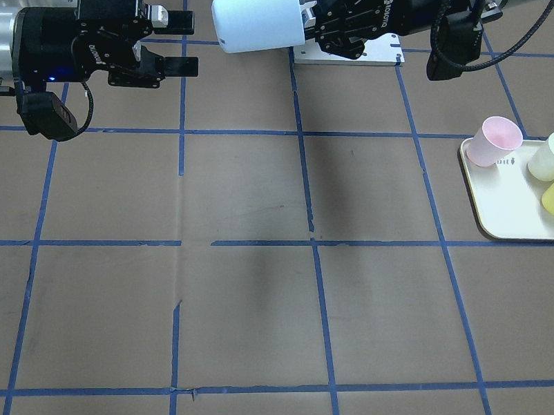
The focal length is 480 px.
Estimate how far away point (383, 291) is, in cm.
82.7
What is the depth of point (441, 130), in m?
0.998
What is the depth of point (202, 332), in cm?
77.6
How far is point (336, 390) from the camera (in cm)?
74.4
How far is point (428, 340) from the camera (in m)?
0.787
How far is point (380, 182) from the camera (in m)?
0.935
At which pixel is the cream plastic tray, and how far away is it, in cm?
(506, 197), 92.6 cm
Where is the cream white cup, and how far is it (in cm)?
(550, 158), 89.6 cm
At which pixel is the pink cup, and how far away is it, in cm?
(497, 137), 94.3 cm
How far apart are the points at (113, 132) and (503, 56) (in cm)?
90.1
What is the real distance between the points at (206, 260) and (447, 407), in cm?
43.8
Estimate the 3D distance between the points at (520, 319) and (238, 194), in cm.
52.3
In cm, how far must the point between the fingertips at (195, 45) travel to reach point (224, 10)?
4.7
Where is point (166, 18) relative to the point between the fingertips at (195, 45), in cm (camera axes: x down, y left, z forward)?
-1.1, 2.4, -5.4
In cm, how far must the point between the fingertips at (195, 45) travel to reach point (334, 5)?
14.8
